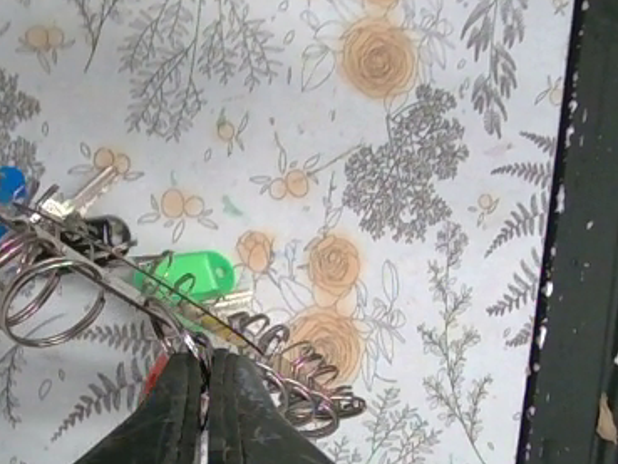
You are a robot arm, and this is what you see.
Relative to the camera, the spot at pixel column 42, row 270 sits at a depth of 0.295 m.
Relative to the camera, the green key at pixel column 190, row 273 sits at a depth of 0.320 m.
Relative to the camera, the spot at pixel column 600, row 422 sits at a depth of 0.394 m.
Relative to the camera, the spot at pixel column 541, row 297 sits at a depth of 0.392 m.
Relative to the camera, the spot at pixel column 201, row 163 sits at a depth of 0.334 m.
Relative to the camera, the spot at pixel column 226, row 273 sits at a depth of 0.328 m.
